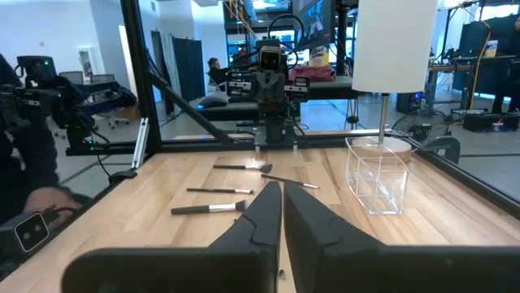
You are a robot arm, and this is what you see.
**From the camera's view, if the gripper moved a little rightward, would the space between it and the silver ferrule @ [215, 207] get smaller or larger?**
larger

**Looking at this photo directly, which side of the picture is the makeup brush @ [175, 212] on, right or left?**
left

**If the gripper sweeps from the far right of the camera view to the far left, does it pass the silver ferrule @ [215, 207] before or after passing its current position?**
after

